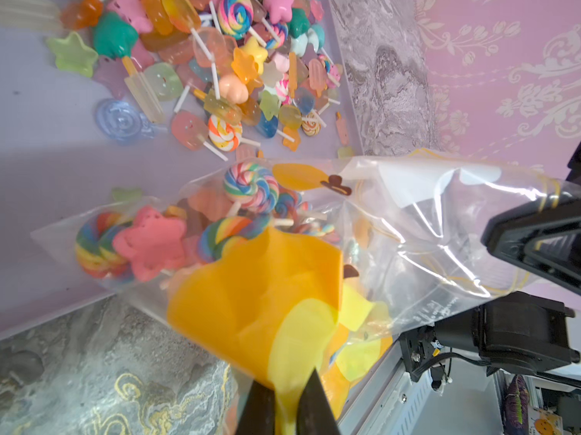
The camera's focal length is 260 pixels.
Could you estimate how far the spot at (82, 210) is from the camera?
13.5 centimeters

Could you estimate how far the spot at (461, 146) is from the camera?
60.6 centimeters

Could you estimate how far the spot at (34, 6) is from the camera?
12.8 centimeters

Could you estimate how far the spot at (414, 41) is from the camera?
52.8 centimeters

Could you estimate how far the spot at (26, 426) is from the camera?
11.5 centimeters

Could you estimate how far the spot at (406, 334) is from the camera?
35.2 centimeters

